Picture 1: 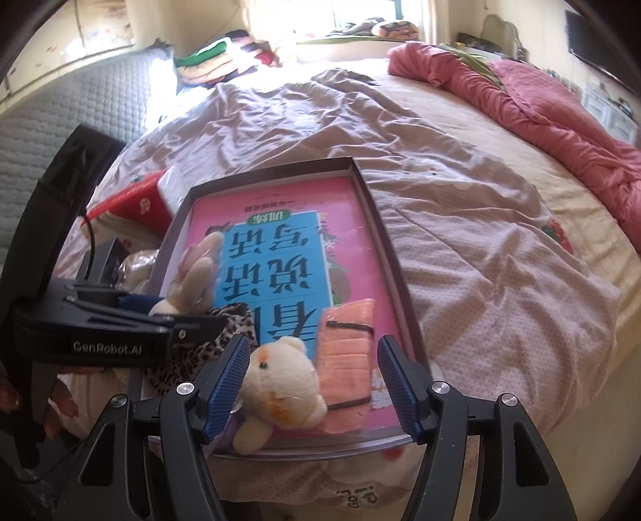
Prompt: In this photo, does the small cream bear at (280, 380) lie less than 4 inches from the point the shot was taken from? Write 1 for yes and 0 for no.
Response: 0

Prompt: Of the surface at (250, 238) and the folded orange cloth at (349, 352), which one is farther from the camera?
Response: the surface at (250, 238)

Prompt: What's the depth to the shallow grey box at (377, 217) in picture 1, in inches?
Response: 8.8 inches

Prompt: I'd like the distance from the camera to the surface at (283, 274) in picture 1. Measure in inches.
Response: 8.9 inches

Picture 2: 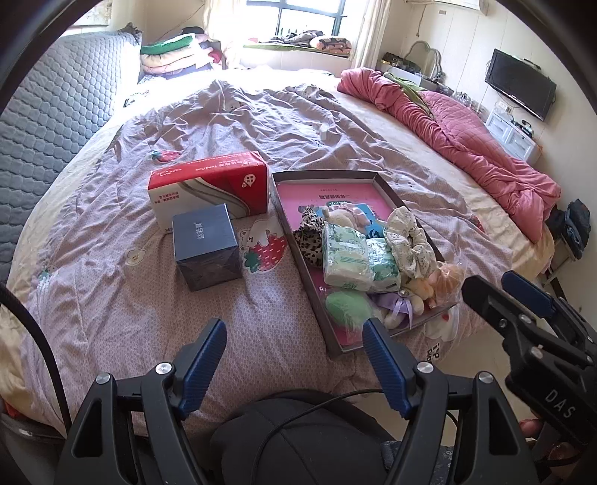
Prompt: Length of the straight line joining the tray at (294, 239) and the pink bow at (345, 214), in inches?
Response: 3.4 inches

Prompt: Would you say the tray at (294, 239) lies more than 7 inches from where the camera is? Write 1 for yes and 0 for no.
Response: 1

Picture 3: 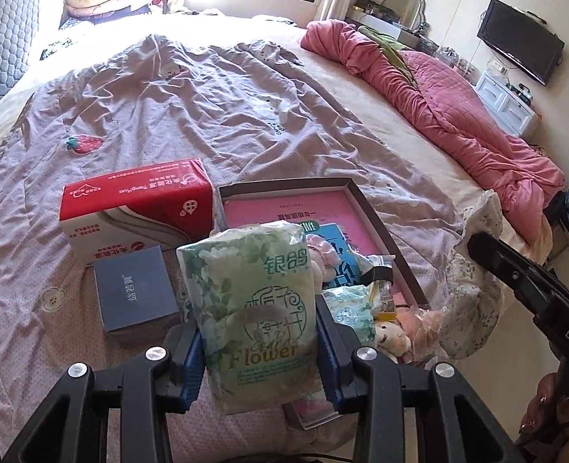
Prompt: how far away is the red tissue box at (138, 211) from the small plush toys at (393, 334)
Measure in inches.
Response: 12.0 inches

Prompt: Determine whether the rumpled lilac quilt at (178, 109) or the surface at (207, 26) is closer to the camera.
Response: the rumpled lilac quilt at (178, 109)

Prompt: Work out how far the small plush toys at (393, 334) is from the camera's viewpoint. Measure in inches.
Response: 10.5 inches

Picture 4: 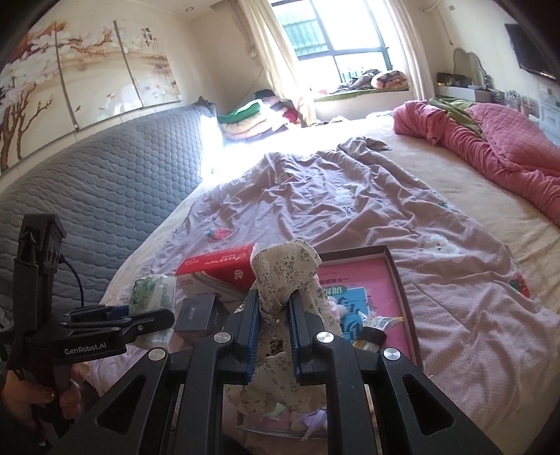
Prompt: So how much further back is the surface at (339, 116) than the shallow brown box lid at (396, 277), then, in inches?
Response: 79.9 inches

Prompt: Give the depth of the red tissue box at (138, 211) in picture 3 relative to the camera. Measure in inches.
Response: 9.9 inches

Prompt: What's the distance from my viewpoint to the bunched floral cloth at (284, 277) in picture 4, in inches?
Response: 4.3 inches

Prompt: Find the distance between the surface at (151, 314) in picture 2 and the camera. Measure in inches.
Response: 9.4 inches

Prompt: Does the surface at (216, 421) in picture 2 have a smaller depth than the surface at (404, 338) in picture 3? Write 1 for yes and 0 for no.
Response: 1

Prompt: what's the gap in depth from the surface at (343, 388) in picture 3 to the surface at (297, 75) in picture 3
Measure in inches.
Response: 23.9 inches

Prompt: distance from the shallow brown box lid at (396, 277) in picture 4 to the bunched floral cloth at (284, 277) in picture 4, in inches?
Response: 10.9 inches

